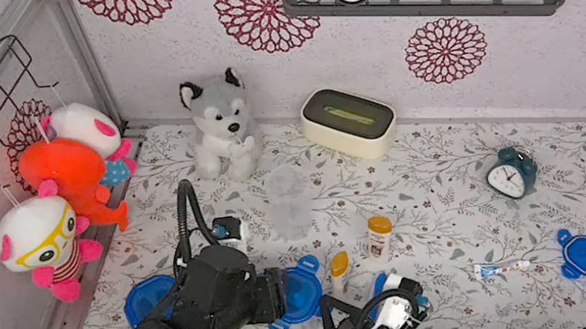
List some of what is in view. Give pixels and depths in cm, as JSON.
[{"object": "white pink plush", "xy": [73, 121], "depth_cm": 96.3}, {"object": "grey husky plush toy", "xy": [229, 142], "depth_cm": 104.9}, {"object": "cream tissue box", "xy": [360, 126], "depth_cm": 115.1}, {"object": "white plush with glasses", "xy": [40, 237], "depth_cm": 81.7}, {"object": "green teal alarm clock", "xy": [512, 176], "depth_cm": 107.7}, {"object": "orange red plush toy", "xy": [65, 168], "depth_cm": 91.1}]
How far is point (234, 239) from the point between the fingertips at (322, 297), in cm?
17.1
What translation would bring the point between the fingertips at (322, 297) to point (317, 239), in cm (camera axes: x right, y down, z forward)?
-2.3, -5.8, 24.1
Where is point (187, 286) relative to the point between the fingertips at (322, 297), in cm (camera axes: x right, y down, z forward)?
-13.8, -5.8, -20.3
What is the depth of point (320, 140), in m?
1.175
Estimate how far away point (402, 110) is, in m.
1.261
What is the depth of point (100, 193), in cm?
99.5
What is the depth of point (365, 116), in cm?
117.3
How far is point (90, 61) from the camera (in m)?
1.116
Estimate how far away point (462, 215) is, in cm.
108.6
